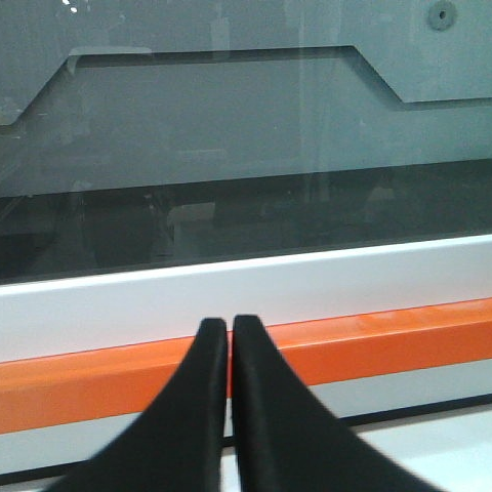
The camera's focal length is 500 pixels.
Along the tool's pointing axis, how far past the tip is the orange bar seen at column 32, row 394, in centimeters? About 8.5 cm.
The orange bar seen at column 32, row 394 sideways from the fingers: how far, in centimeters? For the orange bar seen at column 32, row 394: 8.7 cm left.
